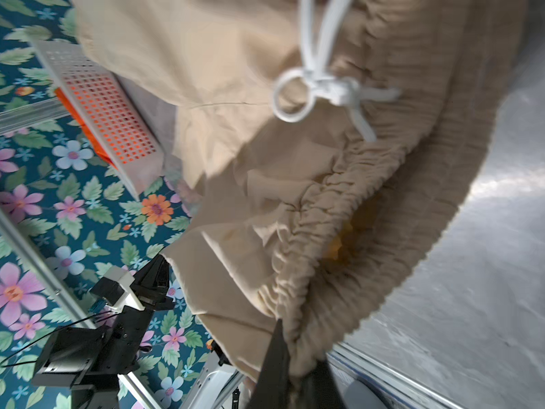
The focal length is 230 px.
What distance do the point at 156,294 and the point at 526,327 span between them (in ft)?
1.619

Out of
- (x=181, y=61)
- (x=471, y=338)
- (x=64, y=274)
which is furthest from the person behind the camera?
(x=64, y=274)

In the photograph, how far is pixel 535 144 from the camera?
85 mm

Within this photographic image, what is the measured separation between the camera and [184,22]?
0.649 ft

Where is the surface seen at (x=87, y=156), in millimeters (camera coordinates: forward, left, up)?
(775, 579, 143)

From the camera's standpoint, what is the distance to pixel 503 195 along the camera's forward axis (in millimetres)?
103

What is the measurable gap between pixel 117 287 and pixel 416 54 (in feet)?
1.517

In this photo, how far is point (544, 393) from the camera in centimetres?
14.2

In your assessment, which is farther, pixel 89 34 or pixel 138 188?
pixel 138 188

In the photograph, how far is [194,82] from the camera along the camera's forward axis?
9.78 inches

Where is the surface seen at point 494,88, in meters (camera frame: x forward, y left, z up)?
(0.084, -0.091, 0.045)

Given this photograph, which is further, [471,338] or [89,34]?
[89,34]

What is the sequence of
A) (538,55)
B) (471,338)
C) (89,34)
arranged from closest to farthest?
(538,55) → (471,338) → (89,34)

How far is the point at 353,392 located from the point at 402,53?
451 mm

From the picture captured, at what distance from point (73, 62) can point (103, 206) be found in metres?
0.404

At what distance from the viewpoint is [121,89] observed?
1.863ft

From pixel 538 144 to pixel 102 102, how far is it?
688mm

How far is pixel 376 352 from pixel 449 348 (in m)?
0.129

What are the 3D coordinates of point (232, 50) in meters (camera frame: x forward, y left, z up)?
(0.167, 0.028, 0.105)

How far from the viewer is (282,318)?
8.0cm

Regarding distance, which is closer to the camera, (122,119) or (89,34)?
(89,34)

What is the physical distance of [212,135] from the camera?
0.921 feet

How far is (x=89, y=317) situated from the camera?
709 mm
